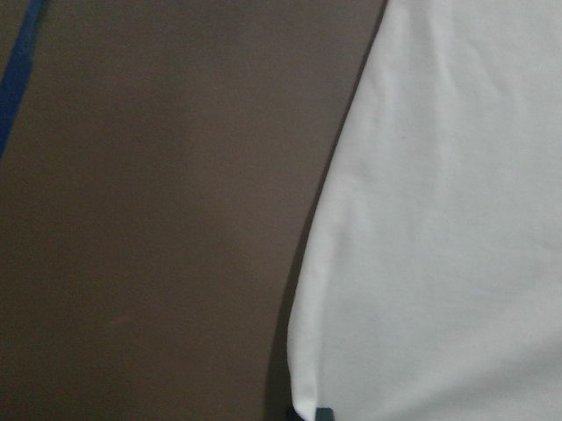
What depth does the camera see the surface at (530, 396) at?

From the viewpoint of this photo, the surface at (530, 396) is 15.3 cm away.

the depth at the surface at (545, 14)?

In this image, the depth of the surface at (545, 14) is roughly 16.0 cm.

How much distance separates the camera from the surface at (231, 99)?

Relative to the camera, the surface at (231, 99) sits at a depth of 15.8 cm.

What's the range from the camera to the surface at (414, 207)?

The estimated depth of the surface at (414, 207) from the camera is 15.7 cm.

